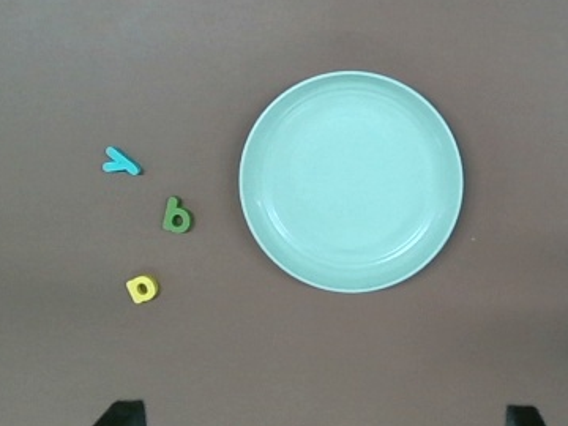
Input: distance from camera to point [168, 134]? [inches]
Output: 23.0in from the camera.
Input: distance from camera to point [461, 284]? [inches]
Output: 22.3in from the camera.
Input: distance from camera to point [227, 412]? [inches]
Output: 24.8in from the camera.
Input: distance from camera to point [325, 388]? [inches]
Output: 24.0in from the camera.
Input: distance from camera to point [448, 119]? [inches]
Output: 21.2in from the camera.
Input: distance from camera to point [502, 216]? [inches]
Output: 21.5in from the camera.
